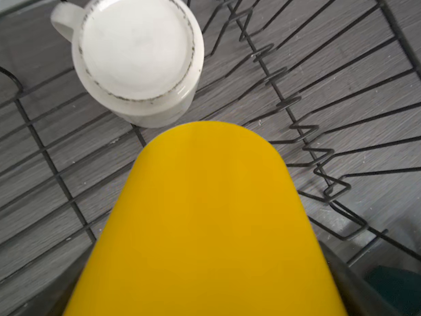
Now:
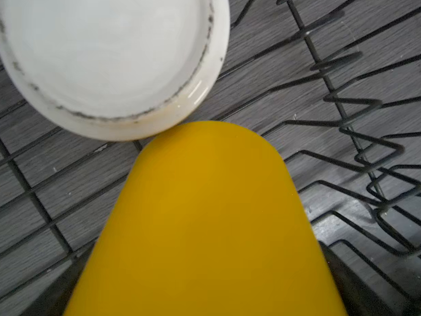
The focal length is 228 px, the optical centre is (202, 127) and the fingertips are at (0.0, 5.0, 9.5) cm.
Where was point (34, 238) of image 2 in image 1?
[54, 220]
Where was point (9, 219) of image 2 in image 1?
[34, 204]
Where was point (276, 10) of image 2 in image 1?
[241, 46]
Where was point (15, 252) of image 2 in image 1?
[36, 232]
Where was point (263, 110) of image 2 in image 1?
[236, 116]
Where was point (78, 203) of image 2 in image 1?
[91, 189]
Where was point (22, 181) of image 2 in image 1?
[52, 167]
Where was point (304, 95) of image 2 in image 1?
[264, 106]
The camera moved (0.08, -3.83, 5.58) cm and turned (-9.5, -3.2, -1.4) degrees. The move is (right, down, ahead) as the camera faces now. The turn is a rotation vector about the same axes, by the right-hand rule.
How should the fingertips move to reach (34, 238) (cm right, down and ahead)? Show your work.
Same point in image 1: (54, 220)
Lens distortion: small
Without the rotation = (54, 220) rotated by (9.5, 3.2, 1.4) degrees = (76, 173)
Parallax in y = 173 − 238 = -65 px
Pixels from centre = 173 − 127 = 46 px
Depth = (focal length × move down − pixels from centre × move ahead) / parallax = (228 × (-3.83) − 46 × 5.58) / (-65) = (-873.24 − 256.68) / (-65) = -1129.92 / (-65) = 17.4 cm
Right of the camera ≈ -12.9 cm
Down from the camera ≈ 8.0 cm
Offset = (right, down, depth) − fingertips = (-12.9, 8.0, 17.4) − (0.0, 5.0, 9.5) = (-12.9, 3.0, 7.9) cm
Between the fingers? no
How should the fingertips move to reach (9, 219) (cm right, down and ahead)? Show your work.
Same point in image 1: (34, 204)
Lens distortion: small
Without the rotation = (34, 204) rotated by (9.5, 3.2, 1.4) degrees = (58, 158)
Parallax in y = 158 − 219 = -61 px
Pixels from centre = 158 − 127 = 31 px
Depth = (focal length × move down − pixels from centre × move ahead) / parallax = (228 × (-3.83) − 31 × 5.58) / (-61) = (-873.24 − 172.98) / (-61) = -1046.22 / (-61) = 17.2 cm
Right of the camera ≈ -14.7 cm
Down from the camera ≈ 6.5 cm
Offset = (right, down, depth) − fingertips = (-14.7, 6.5, 17.2) − (0.0, 5.0, 9.5) = (-14.7, 1.5, 7.7) cm
Between the fingers? no
